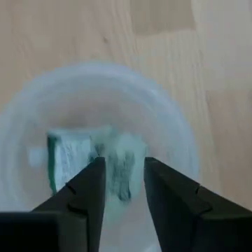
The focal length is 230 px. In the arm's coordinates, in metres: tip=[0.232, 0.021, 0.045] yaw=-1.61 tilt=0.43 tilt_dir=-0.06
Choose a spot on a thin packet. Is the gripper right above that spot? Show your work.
Thin packet: pixel (118, 175)
Where the gripper would land: (117, 159)
Gap right in the picture: about 0.000 m
Gap up in the picture: about -0.011 m
Picture right, in the arm's axes = (cos(yaw), sin(yaw)) = (cos(-1.61), sin(-1.61)) = (-0.039, -0.999)
Picture up, in the arm's axes = (-sin(yaw), cos(yaw)) = (0.999, -0.039)
Move = gap right * picture right + gap up * picture up = 0.000 * (-0.039, -0.999) + (-0.011) * (0.999, -0.039) = (-0.011, 0.000) m
Target = tip + move = (0.232, 0.021) + (-0.011, 0.000) = (0.221, 0.021) m
Distance to move = sqrt((-0.011)^2 + 0.000^2) = 0.011 m
Lined up (within 0.02 m)? 0.011 < 0.02, so yes
